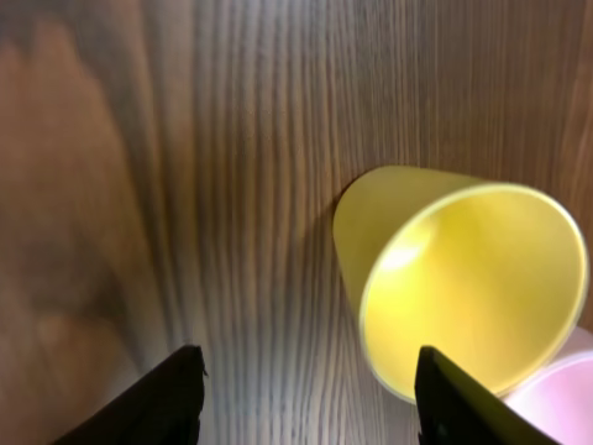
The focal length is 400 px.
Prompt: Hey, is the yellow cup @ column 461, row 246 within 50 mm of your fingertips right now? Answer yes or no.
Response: No.

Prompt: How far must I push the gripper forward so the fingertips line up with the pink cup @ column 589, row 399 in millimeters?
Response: Roughly 51 mm.

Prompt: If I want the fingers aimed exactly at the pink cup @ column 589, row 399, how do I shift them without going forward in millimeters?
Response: Right: 122 mm and down: 73 mm.

